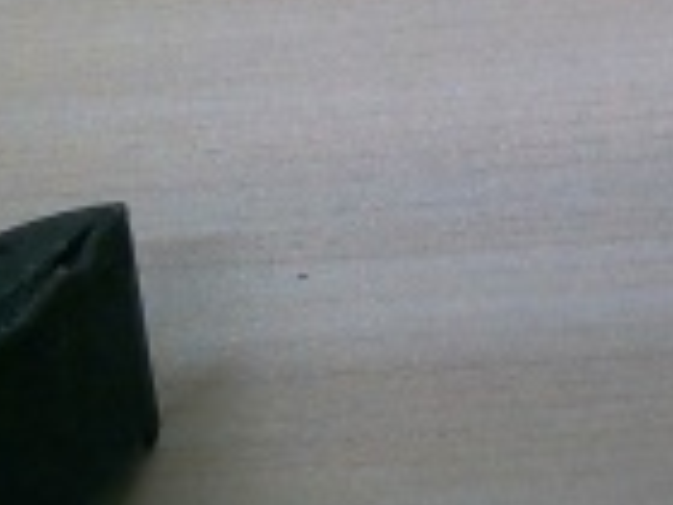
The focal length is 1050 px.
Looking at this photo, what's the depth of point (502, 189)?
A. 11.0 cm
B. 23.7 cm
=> A.
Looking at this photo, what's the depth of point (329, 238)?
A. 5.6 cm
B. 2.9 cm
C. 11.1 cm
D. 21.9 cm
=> C.
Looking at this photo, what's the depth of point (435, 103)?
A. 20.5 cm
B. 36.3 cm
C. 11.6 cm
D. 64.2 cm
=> C.
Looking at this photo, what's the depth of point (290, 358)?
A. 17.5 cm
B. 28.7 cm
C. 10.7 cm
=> C.
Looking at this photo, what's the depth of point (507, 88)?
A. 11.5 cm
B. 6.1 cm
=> A.
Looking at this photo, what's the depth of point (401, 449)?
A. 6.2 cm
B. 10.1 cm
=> B.
